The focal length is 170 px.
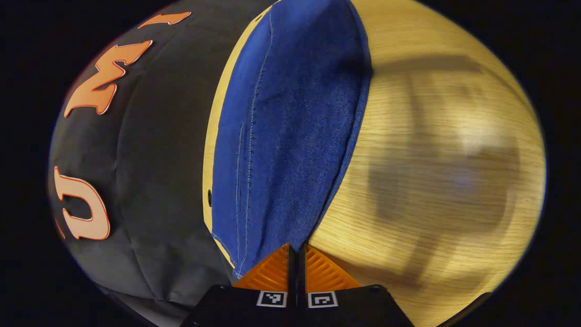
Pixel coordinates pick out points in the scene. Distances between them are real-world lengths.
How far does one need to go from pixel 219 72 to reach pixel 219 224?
2.129ft

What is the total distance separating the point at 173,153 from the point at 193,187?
0.169 m

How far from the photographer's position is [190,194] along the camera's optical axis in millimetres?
551

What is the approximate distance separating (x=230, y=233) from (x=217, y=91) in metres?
0.565

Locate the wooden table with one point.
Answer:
(432, 142)

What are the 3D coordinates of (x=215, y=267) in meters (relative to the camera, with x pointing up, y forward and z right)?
(-0.481, 0.512, -0.319)

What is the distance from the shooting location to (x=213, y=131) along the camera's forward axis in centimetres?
49.4

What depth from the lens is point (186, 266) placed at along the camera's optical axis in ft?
1.485

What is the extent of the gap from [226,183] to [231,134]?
0.108 metres

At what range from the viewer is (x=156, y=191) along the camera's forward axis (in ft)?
1.424

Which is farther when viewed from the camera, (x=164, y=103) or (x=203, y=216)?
(x=203, y=216)

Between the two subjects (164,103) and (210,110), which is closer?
(164,103)

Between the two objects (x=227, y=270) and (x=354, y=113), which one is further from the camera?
(x=227, y=270)

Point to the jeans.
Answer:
(291, 121)

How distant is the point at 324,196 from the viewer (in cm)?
12.8

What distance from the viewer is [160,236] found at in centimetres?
42.8

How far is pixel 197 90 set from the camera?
0.505 meters

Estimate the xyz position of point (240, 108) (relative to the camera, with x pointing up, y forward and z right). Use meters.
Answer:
(0.112, 0.273, -0.088)

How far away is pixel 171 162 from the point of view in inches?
18.75
